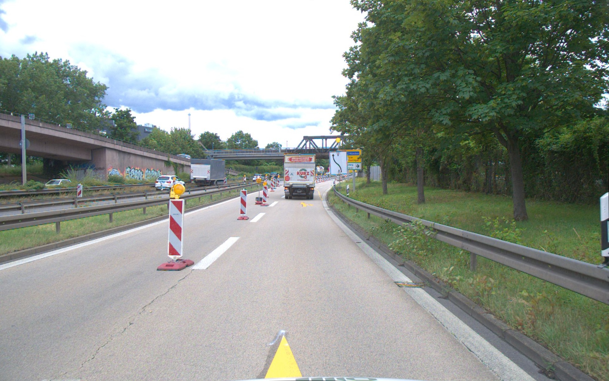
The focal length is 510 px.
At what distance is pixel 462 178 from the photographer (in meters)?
34.2

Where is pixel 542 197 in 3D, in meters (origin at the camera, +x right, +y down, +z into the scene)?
(10.35, 0.41, 22.73)

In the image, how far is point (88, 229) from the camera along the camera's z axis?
15460 mm

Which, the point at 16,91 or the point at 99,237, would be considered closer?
the point at 99,237

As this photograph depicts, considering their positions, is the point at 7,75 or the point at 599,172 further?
the point at 7,75

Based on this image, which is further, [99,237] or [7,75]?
[7,75]

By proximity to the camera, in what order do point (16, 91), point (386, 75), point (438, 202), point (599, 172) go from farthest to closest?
point (16, 91), point (438, 202), point (599, 172), point (386, 75)

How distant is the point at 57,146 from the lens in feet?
206

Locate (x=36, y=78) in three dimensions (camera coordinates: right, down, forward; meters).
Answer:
(-41.60, -15.84, 78.19)

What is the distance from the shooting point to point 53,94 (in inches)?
3115

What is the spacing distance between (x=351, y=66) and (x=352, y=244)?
501 centimetres

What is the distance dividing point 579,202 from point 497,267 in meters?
13.7

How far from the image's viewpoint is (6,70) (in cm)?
7181

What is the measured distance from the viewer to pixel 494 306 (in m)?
6.13

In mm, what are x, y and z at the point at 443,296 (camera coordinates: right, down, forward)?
(1936, 1496, 7374)

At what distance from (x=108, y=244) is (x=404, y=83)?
8.55 metres

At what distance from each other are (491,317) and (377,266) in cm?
430

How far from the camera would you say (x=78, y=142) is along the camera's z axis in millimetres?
63126

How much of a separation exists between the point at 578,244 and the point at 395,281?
4336 millimetres

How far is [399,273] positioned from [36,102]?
259 feet

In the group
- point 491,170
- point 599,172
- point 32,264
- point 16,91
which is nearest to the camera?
point 32,264

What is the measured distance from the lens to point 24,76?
245ft

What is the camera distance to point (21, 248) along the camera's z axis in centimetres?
1119
